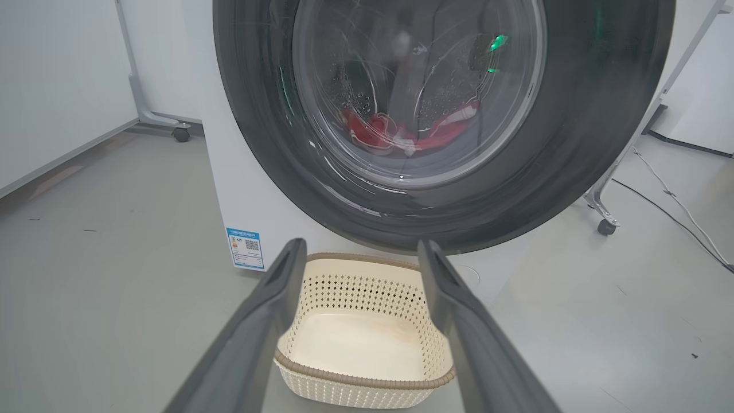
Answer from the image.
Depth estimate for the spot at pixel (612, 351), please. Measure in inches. 21.3 inches
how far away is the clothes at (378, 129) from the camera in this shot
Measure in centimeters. 42.9 centimeters
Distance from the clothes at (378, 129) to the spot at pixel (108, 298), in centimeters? 54.9 centimeters
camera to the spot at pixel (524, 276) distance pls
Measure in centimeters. 67.6 centimeters
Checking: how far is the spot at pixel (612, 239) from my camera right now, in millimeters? 863 millimeters
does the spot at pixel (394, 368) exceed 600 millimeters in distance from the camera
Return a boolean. False
